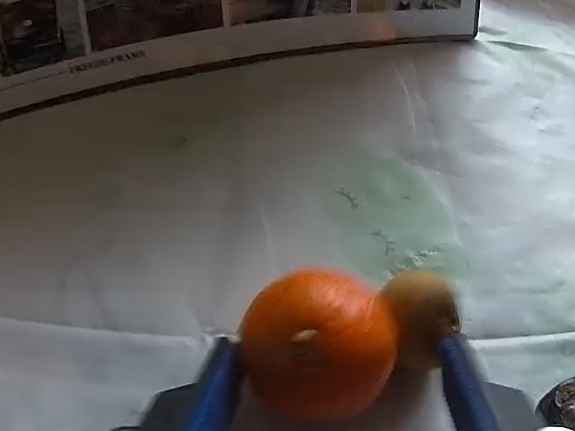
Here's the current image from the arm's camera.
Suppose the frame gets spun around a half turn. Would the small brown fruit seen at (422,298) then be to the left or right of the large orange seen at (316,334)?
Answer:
Left
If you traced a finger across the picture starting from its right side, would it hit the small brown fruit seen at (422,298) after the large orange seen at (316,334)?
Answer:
No
